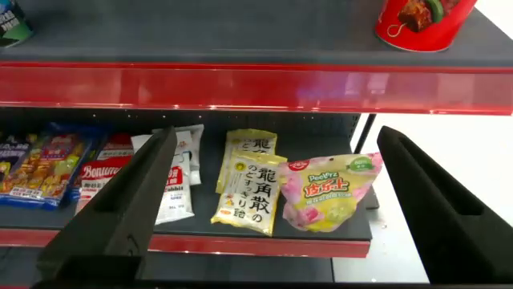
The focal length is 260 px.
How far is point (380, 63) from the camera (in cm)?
21.4
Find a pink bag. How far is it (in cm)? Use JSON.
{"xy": [333, 193], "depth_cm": 48.6}
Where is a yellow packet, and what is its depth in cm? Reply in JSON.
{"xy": [250, 189], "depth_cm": 59.5}
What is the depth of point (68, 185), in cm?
61.2
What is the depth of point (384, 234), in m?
1.036
